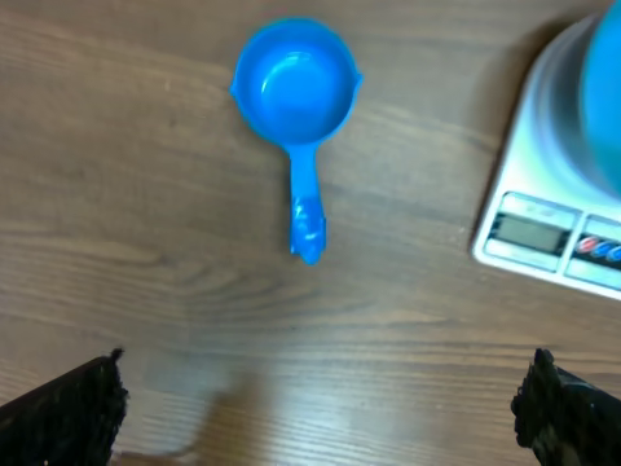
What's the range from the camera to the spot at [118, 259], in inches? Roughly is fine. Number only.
14
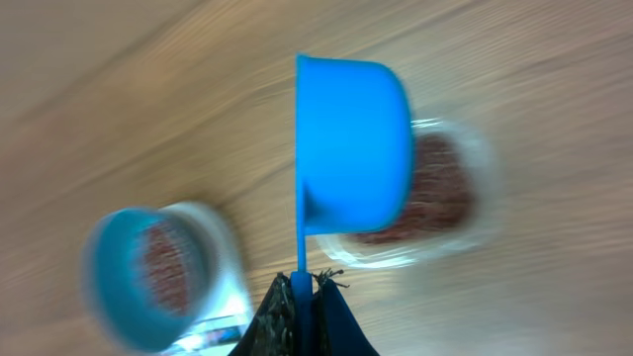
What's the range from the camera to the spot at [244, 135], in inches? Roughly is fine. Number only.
17
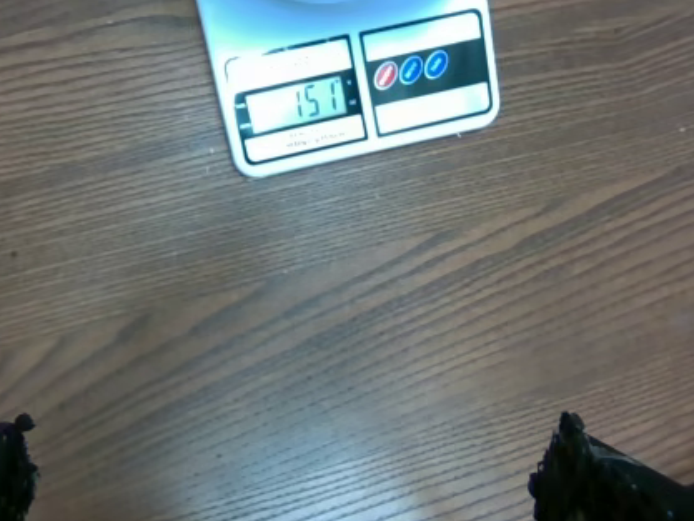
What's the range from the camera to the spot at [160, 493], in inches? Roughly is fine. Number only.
12
